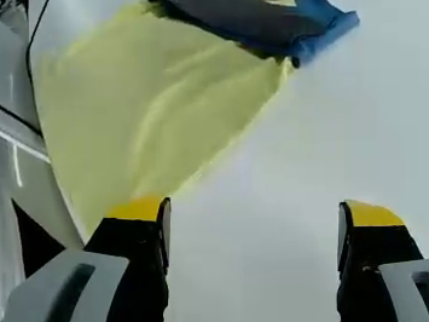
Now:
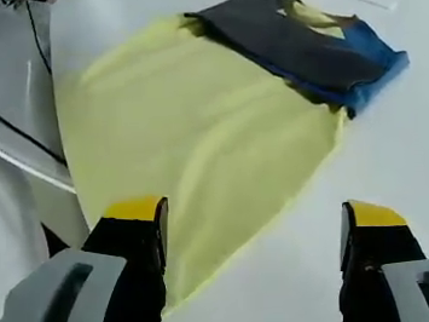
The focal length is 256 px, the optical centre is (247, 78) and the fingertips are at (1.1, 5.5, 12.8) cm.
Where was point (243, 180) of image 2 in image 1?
[193, 125]
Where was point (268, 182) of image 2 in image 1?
[216, 124]
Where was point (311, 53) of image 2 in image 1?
[261, 19]
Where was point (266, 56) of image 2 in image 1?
[221, 25]
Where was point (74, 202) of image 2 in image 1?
[50, 174]
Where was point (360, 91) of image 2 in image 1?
[305, 44]
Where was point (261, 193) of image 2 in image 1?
[209, 133]
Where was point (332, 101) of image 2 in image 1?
[278, 53]
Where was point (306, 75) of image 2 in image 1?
[255, 36]
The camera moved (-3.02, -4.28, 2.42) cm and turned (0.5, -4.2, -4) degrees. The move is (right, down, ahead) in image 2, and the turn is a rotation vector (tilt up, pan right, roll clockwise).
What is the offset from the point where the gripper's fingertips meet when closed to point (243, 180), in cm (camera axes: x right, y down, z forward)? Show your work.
Same point in image 1: (193, 125)
Lens distortion: too large to triangulate
Depth by eye ≈ 19.3 cm
Right of the camera ≈ -0.4 cm
Down from the camera ≈ 8.2 cm
From the fingertips = (right, down, depth) - fingertips = (-0.4, 8.2, 19.3) - (1.1, 5.5, 12.8) = (-1.5, 2.7, 6.5) cm
Between the fingers? no
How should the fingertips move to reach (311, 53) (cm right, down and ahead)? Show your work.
Same point in image 1: (261, 19)
Lens distortion: small
With the camera's turn undone = (261, 19) rotated by (-0.5, 4.2, 4) degrees = (284, 23)
Parallax in y = 23 - 53 = -30 px
Pixels from centre = 23 - 78 = -55 px
Depth = (focal length * move down - pixels from centre * move ahead) / parallax = (256 * (-4.28) - (-55) * 2.42) / (-30) = (-1095.68 - (-133.1)) / (-30) = -962.58 / (-30) = 32.1 cm
Right of the camera = (x - centre x) * depth / focal length = (311 - 247) * 32.1 / 256 = 8.0 cm
Down from the camera = (y - centre y) * depth / focal length = (53 - 78) * 32.1 / 256 = -3.1 cm
From the fingertips = (right, down, depth) - fingertips = (8.0, -3.1, 32.1) - (1.1, 5.5, 12.8) = (6.9, -8.6, 19.3) cm
Between the fingers? no
